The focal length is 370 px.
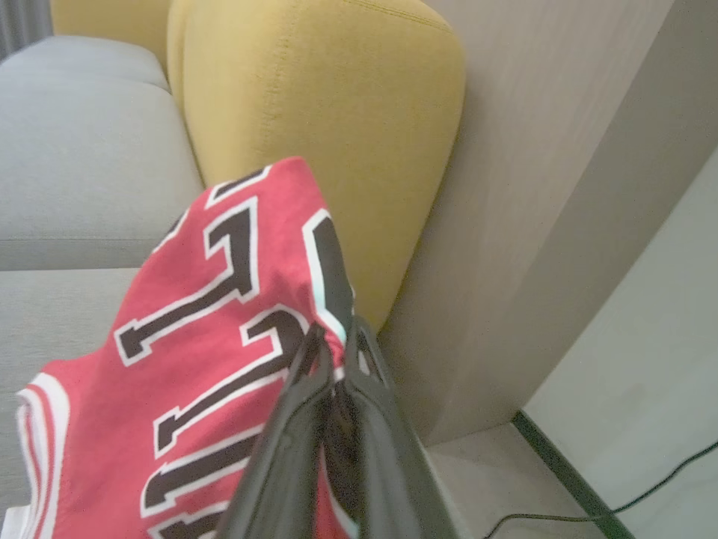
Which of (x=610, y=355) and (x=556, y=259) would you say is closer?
(x=556, y=259)

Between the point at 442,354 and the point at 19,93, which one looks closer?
the point at 442,354

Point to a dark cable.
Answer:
(713, 447)

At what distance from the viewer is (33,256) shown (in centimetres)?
43.4

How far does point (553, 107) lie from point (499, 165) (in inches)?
3.41

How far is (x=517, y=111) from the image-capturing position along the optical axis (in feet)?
1.568

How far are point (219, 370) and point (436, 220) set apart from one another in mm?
539

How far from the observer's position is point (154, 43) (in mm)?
2147

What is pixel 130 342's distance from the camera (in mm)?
113

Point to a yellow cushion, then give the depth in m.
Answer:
(319, 96), 0.443 m

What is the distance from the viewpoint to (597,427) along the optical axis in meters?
0.657

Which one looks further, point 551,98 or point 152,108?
point 152,108

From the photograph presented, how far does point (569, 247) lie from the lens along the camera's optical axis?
493mm

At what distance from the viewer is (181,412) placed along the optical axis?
0.104 meters

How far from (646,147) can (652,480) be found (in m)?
0.522

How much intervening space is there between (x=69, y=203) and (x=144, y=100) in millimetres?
741

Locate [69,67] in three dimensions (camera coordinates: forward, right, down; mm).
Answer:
(1192, -962, -675)

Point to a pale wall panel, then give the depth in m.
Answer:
(529, 186), 0.473 m

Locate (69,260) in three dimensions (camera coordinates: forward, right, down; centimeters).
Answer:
(45.4, -37.5, -1.3)

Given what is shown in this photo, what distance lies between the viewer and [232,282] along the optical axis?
0.110 metres
